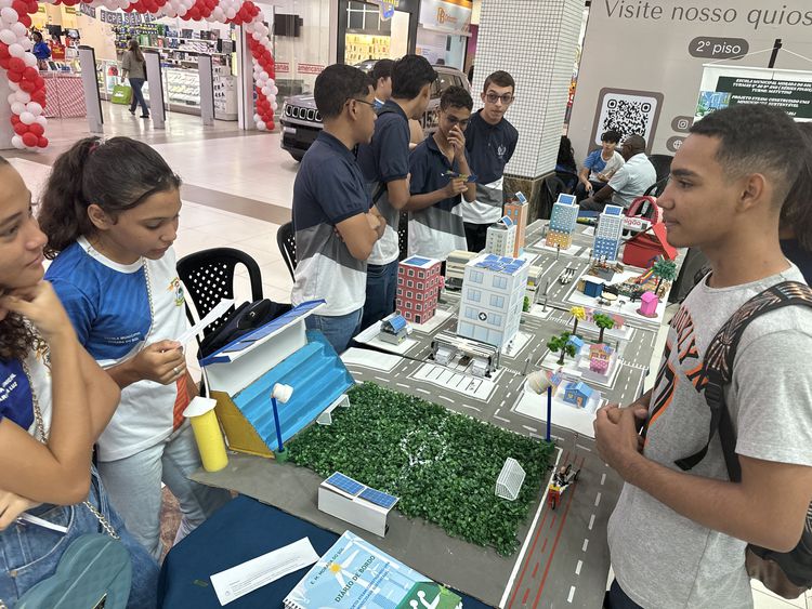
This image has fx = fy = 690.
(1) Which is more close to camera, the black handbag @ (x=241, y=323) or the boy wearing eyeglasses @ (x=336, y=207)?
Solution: The black handbag
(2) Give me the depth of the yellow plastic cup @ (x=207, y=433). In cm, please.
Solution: 141.5 cm
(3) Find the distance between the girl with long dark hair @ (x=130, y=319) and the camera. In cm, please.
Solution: 141.6 cm
